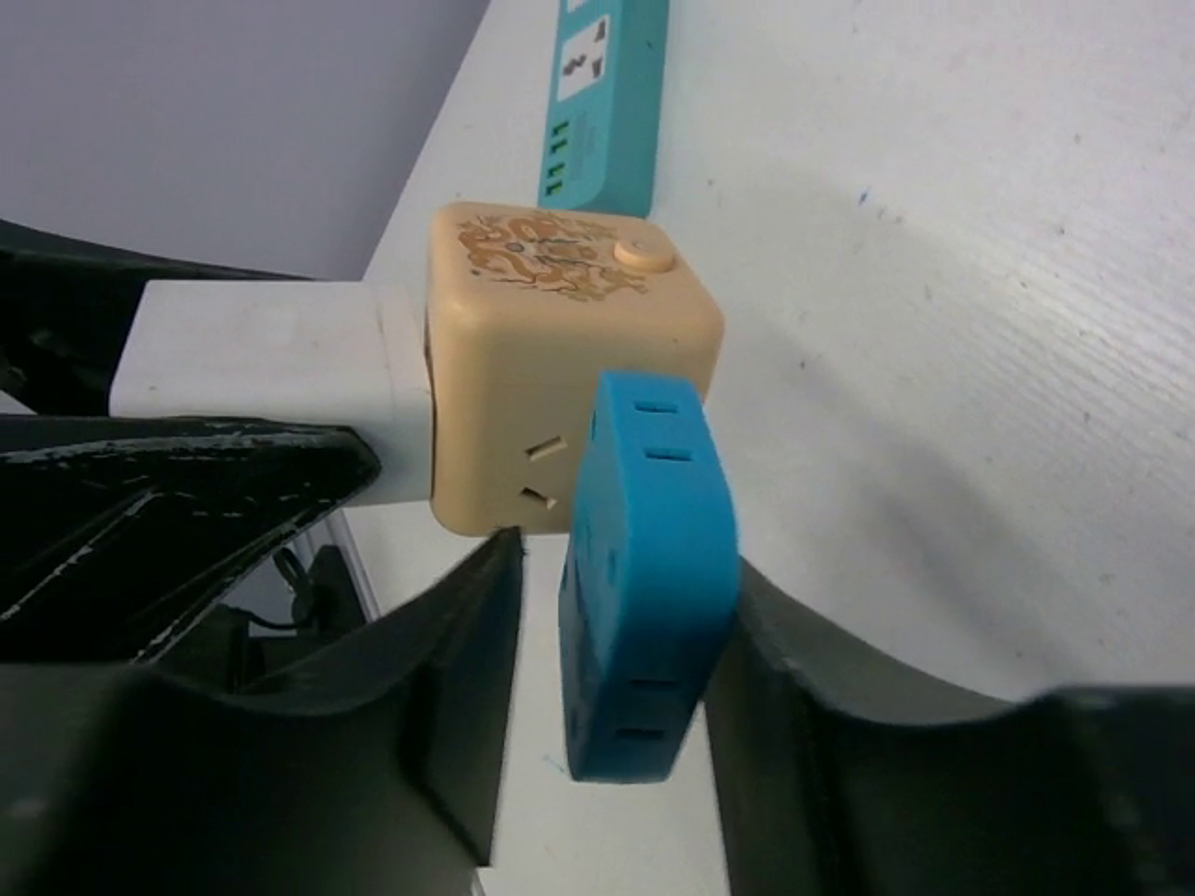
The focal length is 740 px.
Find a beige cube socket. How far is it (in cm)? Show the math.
Pixel: (546, 299)
Opposite edges: (432, 369), (712, 369)
Span in pixels = 712 − 432 = 280 px
True span ≈ 5.4 cm
Distance = focal length × true span ÷ span in pixels = 740 × 5.4 ÷ 280 = 14.3 cm
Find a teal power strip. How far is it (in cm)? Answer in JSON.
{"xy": [607, 75], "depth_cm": 33.3}
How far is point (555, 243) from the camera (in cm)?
15.3
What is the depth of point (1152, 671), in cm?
18.2
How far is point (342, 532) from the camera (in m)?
0.518
